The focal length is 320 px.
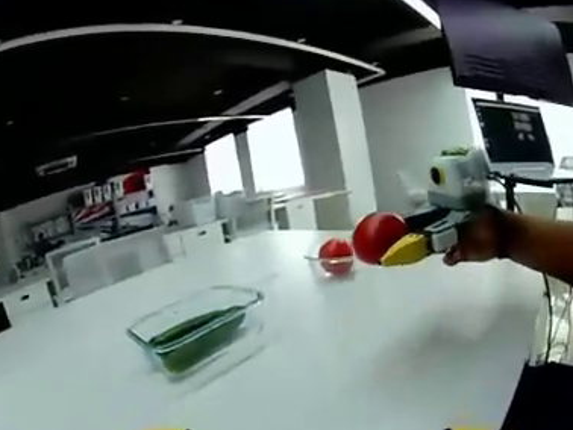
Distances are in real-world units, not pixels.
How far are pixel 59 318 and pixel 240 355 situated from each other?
2.334 feet

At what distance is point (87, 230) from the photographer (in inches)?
210.84

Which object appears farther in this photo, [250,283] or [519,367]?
[250,283]

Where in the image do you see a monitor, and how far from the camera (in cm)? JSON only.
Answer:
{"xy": [514, 135], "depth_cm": 84.9}

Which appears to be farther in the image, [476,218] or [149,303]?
[149,303]

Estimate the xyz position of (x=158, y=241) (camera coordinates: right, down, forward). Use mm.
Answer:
(-529, 92, 1253)

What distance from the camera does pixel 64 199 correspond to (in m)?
5.152

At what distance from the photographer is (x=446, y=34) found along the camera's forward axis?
73.3 cm

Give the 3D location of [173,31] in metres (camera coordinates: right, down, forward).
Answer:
(-1.088, -1.799, 2.571)

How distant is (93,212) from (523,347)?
658.5cm

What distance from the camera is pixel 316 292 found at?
0.582 m

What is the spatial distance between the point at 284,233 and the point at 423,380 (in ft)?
3.508

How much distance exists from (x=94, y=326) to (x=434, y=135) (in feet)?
15.874

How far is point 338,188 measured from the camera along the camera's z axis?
14.869 feet

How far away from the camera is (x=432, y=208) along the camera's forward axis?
0.402 m

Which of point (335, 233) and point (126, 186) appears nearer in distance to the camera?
point (335, 233)

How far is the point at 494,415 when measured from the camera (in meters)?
0.189

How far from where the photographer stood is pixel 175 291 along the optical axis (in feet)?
2.537
